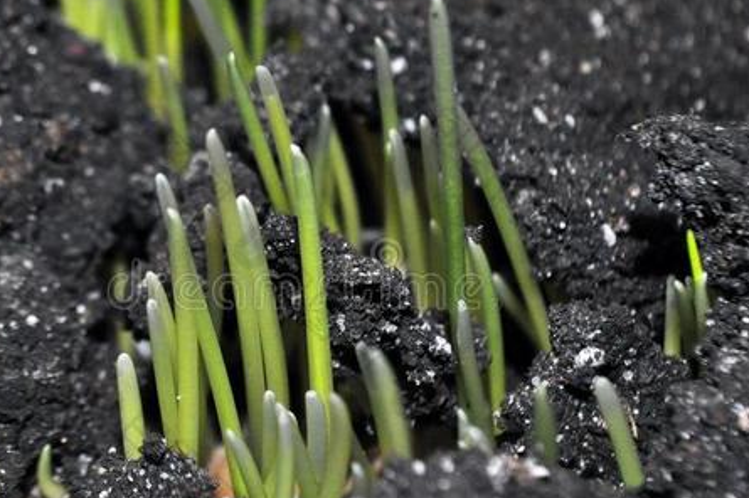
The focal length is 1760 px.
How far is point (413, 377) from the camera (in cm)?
26.5
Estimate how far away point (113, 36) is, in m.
0.317
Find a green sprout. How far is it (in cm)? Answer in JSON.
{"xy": [446, 150], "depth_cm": 25.7}
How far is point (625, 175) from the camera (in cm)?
27.9
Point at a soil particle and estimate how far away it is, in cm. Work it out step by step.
Location: (367, 317)
Edges: (265, 222), (453, 401)
Size in the image = √((453 − 265)² + (401 − 222)²) = 260 px
Real size ≈ 3.9 cm
Distance from the camera = focal length × real size ÷ size in the image = 1760 × 3.9 ÷ 260 = 26.4 cm
